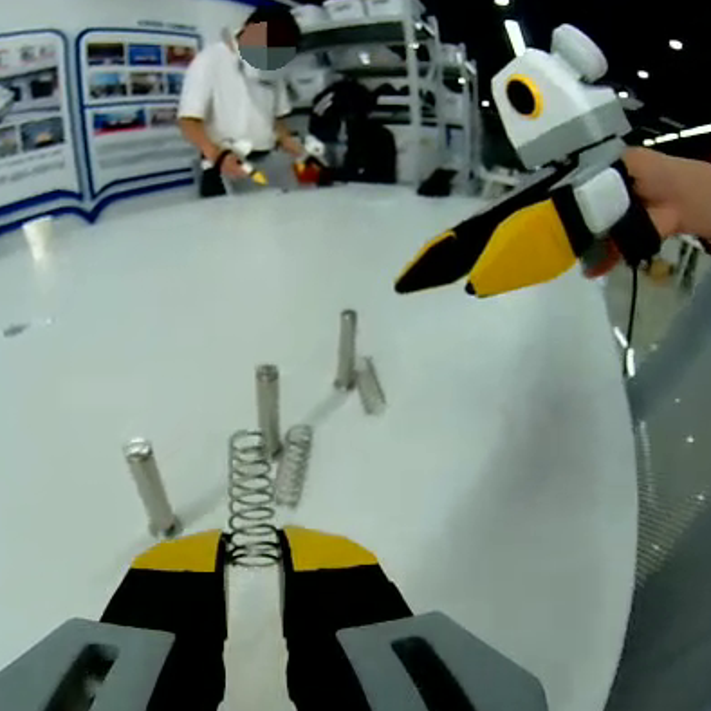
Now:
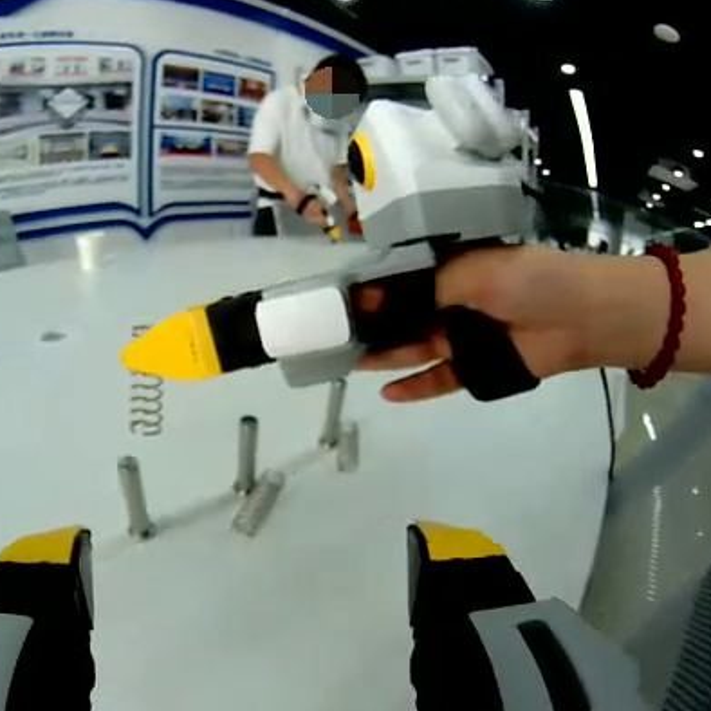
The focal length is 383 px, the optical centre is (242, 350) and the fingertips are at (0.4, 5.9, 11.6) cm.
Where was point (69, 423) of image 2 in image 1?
[53, 416]
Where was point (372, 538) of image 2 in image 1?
[425, 479]
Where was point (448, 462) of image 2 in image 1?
[473, 383]
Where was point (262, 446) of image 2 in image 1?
[282, 400]
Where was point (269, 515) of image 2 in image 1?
[306, 477]
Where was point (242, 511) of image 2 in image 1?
[276, 479]
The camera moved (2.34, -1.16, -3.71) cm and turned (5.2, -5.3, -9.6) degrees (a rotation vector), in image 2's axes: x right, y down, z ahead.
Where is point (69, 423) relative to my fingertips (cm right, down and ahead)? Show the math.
In image 1: (53, 416)
Lens distortion: too large to triangulate
Depth: about 30.9 cm
Right of the camera: about -15.2 cm
Down from the camera: about 6.4 cm
From the fingertips = (right, down, depth) - fingertips = (-15.2, 6.4, 30.9) - (0.4, 5.9, 11.6) = (-15.6, 0.5, 19.3) cm
Between the fingers? no
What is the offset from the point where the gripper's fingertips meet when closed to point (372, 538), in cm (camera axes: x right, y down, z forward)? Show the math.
In image 1: (425, 479)
Lens distortion: large, but it mostly cancels out here
Without the rotation = (425, 479) rotated by (-5.2, 5.3, 9.6) degrees = (449, 561)
Disparity in x = 449 - 372 = 77 px
Pixels from centre = 449 - 242 = 207 px
Depth = (focal length * move right - pixels from centre * move ahead) / disparity = (383 * 2.34 - 207 * (-3.71)) / 77 = (896.22 - (-767.97)) / 77 = 1664.19 / 77 = 21.6 cm
Right of the camera: about 8.4 cm
Down from the camera: about 12.2 cm
From the fingertips = (right, down, depth) - fingertips = (8.4, 12.2, 21.6) - (0.4, 5.9, 11.6) = (8.0, 6.3, 10.0) cm
Between the fingers? no
